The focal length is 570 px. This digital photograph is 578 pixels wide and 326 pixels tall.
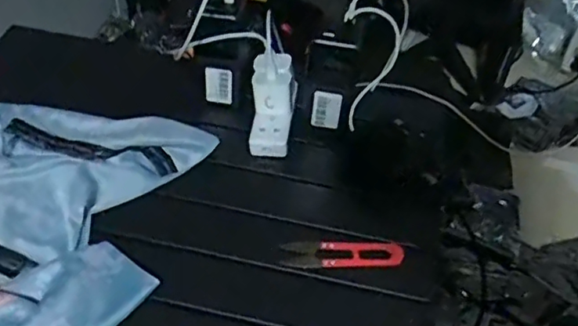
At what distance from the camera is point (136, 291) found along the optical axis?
19.88 inches

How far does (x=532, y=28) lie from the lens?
52.89 inches

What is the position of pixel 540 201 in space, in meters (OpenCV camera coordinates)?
(0.514, 0.078, 1.169)

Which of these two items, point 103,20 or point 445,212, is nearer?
point 445,212

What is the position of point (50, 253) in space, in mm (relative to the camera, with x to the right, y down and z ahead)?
(-226, 86, 545)

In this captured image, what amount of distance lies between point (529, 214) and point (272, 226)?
760mm

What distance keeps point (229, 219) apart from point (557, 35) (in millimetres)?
1053

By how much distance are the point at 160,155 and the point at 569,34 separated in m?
1.010

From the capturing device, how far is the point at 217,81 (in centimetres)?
65.5

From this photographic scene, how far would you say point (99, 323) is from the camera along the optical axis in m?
0.478

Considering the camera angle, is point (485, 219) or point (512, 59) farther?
point (512, 59)

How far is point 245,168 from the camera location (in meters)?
0.631

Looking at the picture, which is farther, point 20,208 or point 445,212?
point 445,212

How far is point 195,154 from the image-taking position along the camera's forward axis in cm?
61.9

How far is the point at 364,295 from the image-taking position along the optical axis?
532 mm

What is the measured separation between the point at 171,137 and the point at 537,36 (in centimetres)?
108.0

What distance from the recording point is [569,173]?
3.957 ft

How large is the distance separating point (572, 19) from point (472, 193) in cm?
44.4

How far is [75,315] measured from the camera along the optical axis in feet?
1.553

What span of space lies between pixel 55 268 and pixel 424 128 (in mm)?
846

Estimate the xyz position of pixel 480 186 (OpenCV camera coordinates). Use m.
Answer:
(0.387, 0.047, 1.154)

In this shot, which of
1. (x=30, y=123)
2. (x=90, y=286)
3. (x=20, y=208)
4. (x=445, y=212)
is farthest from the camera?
(x=445, y=212)

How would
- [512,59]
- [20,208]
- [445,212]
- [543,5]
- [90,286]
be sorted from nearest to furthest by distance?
1. [90,286]
2. [20,208]
3. [445,212]
4. [543,5]
5. [512,59]
